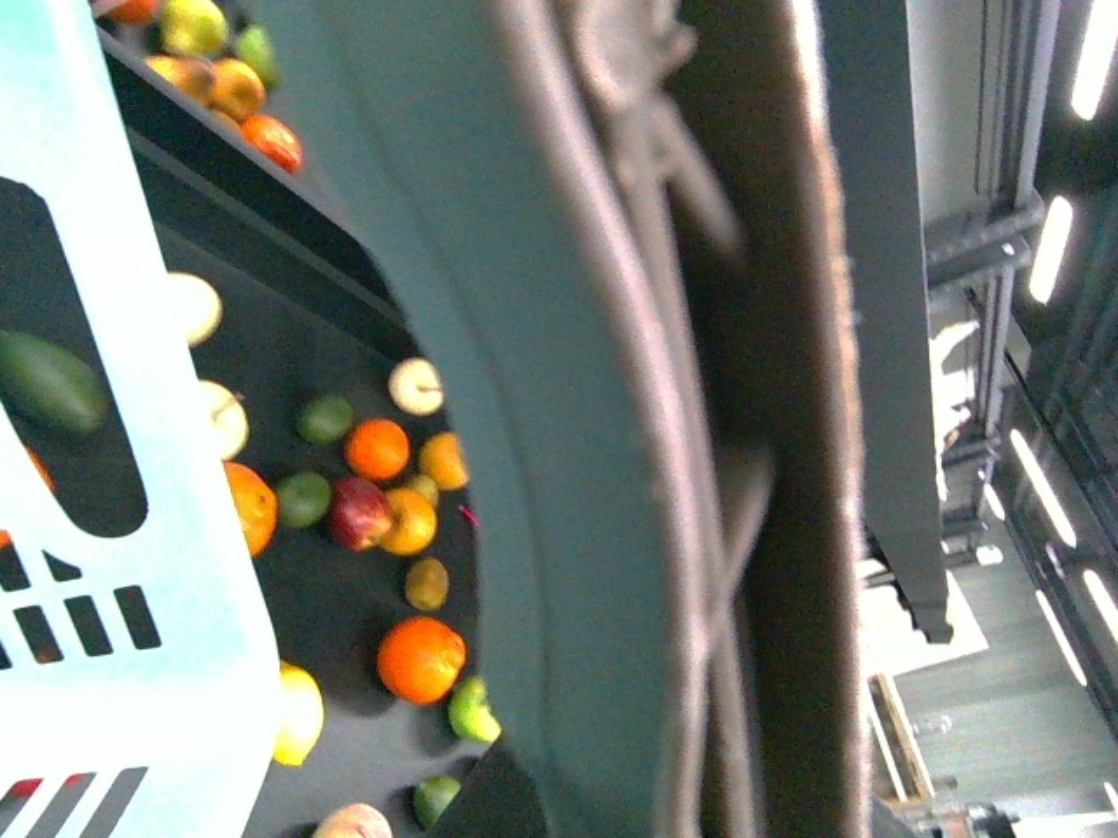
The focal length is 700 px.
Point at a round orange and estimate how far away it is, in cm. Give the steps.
Position in the image: (421, 655)
Edge pixels: (382, 640), (457, 678)
Apparent span = sqrt((457 - 382)^2 + (678 - 640)^2) = 84 px
Actual span ≈ 9.4 cm
Distance from the camera = focal length * actual span / apparent span = 700 * 9.4 / 84 = 78.3 cm
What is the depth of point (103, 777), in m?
0.219
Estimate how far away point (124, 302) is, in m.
0.190
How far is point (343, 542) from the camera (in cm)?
76.9
